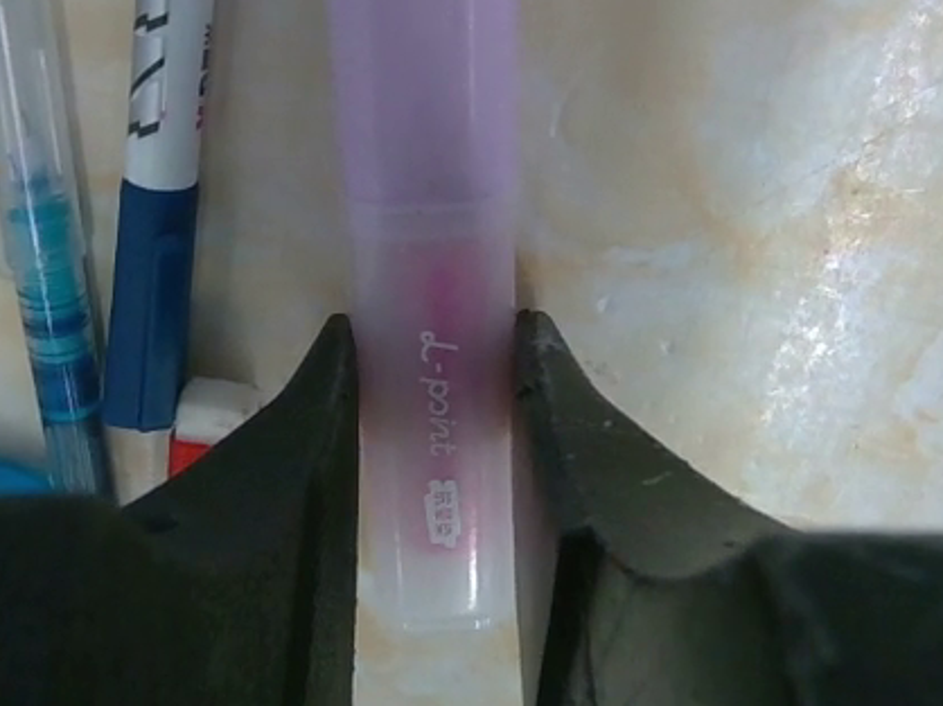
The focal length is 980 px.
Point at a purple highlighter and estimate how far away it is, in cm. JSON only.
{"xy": [422, 143], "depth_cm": 12.3}
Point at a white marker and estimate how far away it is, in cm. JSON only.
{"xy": [163, 75], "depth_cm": 12.9}
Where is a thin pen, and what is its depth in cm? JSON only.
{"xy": [39, 233], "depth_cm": 14.0}
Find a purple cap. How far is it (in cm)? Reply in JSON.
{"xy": [418, 7], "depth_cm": 11.6}
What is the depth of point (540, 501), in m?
0.102
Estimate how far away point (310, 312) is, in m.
0.152
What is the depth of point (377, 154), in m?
0.123
